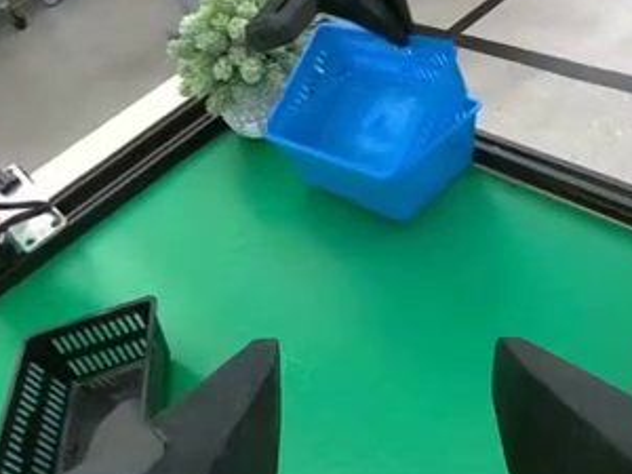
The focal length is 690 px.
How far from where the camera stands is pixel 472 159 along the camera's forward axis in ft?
1.88

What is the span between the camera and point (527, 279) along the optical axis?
47.1 centimetres

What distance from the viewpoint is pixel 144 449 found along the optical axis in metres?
0.07

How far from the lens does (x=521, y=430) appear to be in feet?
0.30

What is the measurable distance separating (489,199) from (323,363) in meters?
0.19

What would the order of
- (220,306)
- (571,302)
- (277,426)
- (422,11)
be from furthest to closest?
1. (422,11)
2. (220,306)
3. (571,302)
4. (277,426)

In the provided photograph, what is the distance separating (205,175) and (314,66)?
0.17 metres

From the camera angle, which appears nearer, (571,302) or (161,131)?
(571,302)

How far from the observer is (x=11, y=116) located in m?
3.15

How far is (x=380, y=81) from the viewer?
60.8 cm

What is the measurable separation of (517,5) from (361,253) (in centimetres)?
214.6

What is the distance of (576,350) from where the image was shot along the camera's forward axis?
0.42 meters

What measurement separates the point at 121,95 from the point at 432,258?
8.681 feet

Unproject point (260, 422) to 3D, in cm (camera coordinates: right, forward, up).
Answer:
(-0.7, 8.4, -2.3)

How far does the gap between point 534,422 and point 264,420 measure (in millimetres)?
35

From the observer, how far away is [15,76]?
3.52 meters

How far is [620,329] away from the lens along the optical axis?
418mm

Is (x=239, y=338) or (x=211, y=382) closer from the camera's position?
(x=211, y=382)

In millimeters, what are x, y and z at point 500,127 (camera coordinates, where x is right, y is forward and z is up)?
(524, 1949, 311)

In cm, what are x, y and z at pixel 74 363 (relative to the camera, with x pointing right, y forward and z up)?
(-18.6, 52.7, -9.8)

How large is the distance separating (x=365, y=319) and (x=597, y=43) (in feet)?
6.27

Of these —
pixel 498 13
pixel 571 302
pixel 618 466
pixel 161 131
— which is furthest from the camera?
pixel 498 13

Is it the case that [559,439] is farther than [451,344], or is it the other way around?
[451,344]
